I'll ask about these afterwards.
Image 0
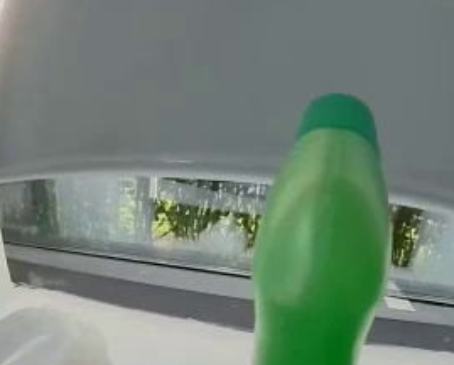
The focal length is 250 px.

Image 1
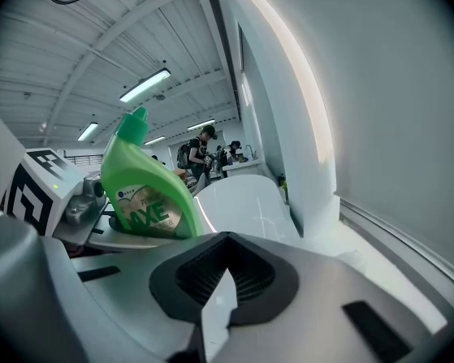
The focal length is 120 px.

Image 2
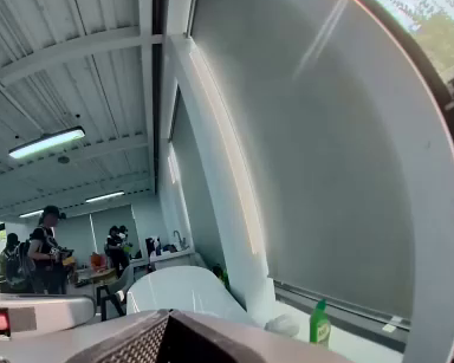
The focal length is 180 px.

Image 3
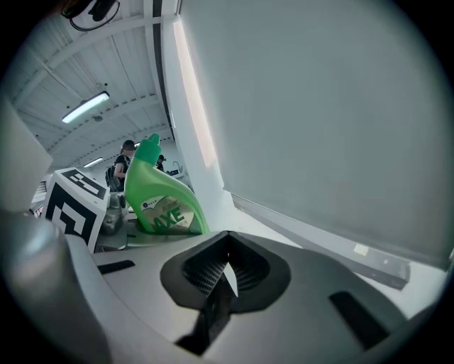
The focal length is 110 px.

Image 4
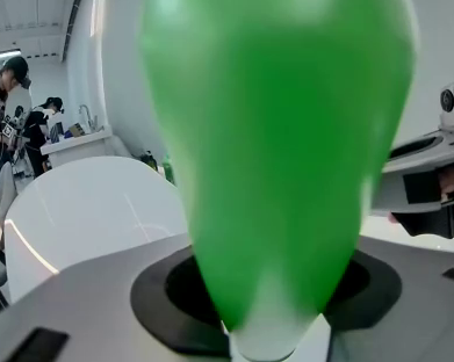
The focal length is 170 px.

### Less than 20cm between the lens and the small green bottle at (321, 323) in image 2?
no

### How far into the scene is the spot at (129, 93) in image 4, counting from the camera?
121.6cm

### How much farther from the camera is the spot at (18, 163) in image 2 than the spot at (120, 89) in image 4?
64.0cm

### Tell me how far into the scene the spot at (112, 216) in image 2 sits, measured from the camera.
401.8cm

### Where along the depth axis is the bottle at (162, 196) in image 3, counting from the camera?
10.5cm

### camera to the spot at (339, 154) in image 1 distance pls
37.4cm

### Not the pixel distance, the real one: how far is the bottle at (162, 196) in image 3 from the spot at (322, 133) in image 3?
22.6cm

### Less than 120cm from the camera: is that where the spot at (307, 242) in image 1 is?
yes

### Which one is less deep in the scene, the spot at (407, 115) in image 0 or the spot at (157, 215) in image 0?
the spot at (407, 115) in image 0

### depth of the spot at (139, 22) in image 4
87.6cm

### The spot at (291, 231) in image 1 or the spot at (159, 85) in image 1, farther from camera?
the spot at (159, 85) in image 1

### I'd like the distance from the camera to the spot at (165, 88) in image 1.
232.3cm

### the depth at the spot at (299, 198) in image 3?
19.6cm

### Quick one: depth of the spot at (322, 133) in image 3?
12.1cm

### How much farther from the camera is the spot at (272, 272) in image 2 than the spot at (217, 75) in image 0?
70.4cm

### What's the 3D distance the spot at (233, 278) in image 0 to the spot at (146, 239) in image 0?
21.9cm

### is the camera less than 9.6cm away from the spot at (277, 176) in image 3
no

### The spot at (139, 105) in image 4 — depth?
117.4cm

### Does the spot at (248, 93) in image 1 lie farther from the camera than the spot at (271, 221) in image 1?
yes

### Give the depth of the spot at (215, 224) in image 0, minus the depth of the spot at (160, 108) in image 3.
-206.8cm

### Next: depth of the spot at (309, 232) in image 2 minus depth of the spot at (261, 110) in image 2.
-17.5cm

